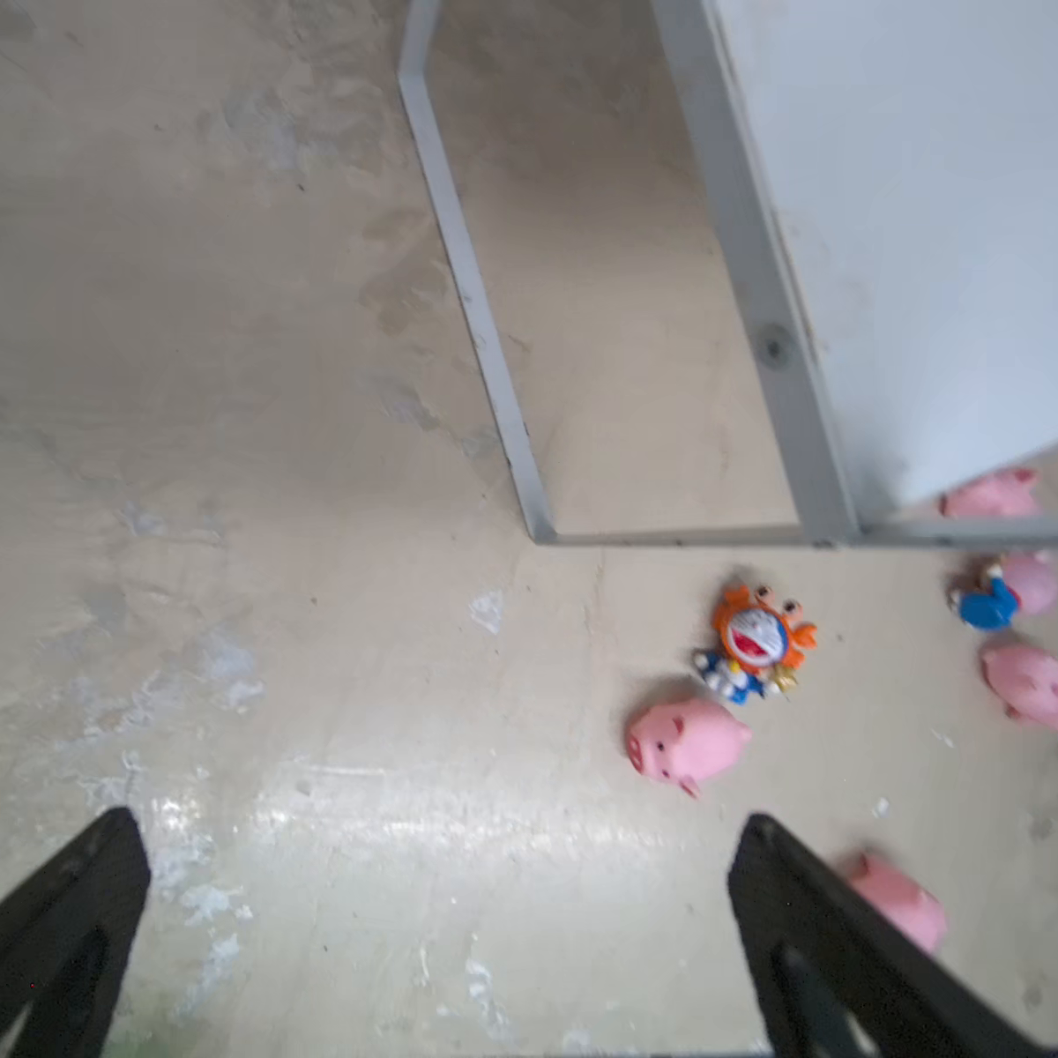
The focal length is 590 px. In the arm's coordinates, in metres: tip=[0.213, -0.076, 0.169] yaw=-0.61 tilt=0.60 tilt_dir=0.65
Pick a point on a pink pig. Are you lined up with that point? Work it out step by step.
Pink pig: pixel (687, 740)
Going straight down, the gripper lands at: (360, 680)
Offset right in the picture ≈ 0.135 m
Offset up in the picture ≈ -0.024 m
Picture right, in the arm's axes = (cos(yaw), sin(yaw)) = (cos(-0.61), sin(-0.61)) = (0.820, -0.573)
Picture up, in the arm's axes = (-sin(yaw), cos(yaw)) = (0.573, 0.820)
Move = offset right * picture right + offset up * picture up = 0.135 * (0.820, -0.573) + (-0.024) * (0.573, 0.820) = (0.097, -0.097) m
Goal = tip + move = (0.213, -0.076) + (0.097, -0.097) = (0.310, -0.173) m
Length of the move = sqrt(0.097^2 + (-0.097)^2) = 0.137 m
Lined up (within 0.02 m)? 0.137 >= 0.02, so no
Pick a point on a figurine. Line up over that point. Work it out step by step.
Figurine: pixel (752, 663)
Going straight down, the gripper lands at: (360, 680)
Offset right in the picture ≈ 0.172 m
Offset up in the picture ≈ 0.004 m
Picture right, in the arm's axes = (cos(yaw), sin(yaw)) = (cos(-0.61), sin(-0.61)) = (0.820, -0.573)
Picture up, in the arm's axes = (-sin(yaw), cos(yaw)) = (0.573, 0.820)
Move = offset right * picture right + offset up * picture up = 0.172 * (0.820, -0.573) + 0.004 * (0.573, 0.820) = (0.143, -0.095) m
Goal = tip + move = (0.213, -0.076) + (0.143, -0.095) = (0.356, -0.171) m
Length of the move = sqrt(0.143^2 + (-0.095)^2) = 0.172 m
Already lined up (within 0.02 m)? 0.172 >= 0.02, so no
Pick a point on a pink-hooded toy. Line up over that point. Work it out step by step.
Pink-hooded toy: pixel (905, 897)
Going straight down, the gripper lands at: (360, 680)
Offset right in the picture ≈ 0.252 m
Offset up in the picture ≈ -0.098 m
Picture right, in the arm's axes = (cos(yaw), sin(yaw)) = (cos(-0.61), sin(-0.61)) = (0.820, -0.573)
Picture up, in the arm's axes = (-sin(yaw), cos(yaw)) = (0.573, 0.820)
Move = offset right * picture right + offset up * picture up = 0.252 * (0.820, -0.573) + (-0.098) * (0.573, 0.820) = (0.150, -0.225) m
Goal = tip + move = (0.213, -0.076) + (0.150, -0.225) = (0.363, -0.301) m
Length of the move = sqrt(0.150^2 + (-0.225)^2) = 0.270 m
Already lined up (within 0.02 m)? 0.270 >= 0.02, so no
